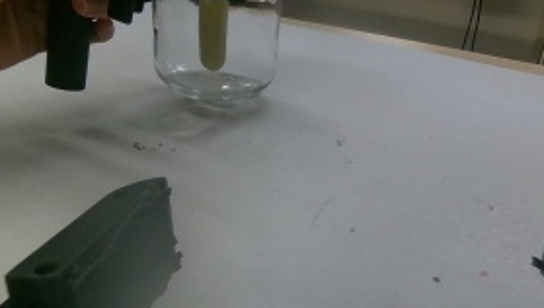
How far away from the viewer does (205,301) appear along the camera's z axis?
0.171m

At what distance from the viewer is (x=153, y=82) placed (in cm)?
37.9

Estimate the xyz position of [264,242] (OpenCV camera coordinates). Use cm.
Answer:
(-0.3, 4.2, 19.9)

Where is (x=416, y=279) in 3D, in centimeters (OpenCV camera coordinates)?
(6.2, 5.4, 17.3)

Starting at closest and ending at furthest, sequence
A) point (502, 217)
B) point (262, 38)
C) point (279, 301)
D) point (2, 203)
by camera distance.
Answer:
point (279, 301), point (502, 217), point (2, 203), point (262, 38)

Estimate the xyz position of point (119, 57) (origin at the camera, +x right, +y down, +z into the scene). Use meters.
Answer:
(-0.150, -0.096, 0.444)

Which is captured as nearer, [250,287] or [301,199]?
[250,287]

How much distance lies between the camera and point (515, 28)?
51.82 inches

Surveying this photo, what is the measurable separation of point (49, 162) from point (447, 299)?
23.7 centimetres

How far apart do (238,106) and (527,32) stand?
134.1cm

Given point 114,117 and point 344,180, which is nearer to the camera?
point 344,180

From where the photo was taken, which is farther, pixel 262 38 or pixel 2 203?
pixel 262 38

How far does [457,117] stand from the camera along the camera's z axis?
0.305m

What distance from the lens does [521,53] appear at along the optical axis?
4.392ft

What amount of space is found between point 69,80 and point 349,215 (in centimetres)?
20.0

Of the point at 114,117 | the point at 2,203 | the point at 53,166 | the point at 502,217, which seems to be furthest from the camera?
the point at 114,117

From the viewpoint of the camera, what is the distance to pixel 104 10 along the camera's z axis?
274 millimetres

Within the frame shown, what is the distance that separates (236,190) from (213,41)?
103mm

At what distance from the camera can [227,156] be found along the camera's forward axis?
267mm

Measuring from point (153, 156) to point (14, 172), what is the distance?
3.02 inches

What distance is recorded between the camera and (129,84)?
377 mm

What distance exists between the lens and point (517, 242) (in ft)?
0.618

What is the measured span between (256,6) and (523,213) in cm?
20.2
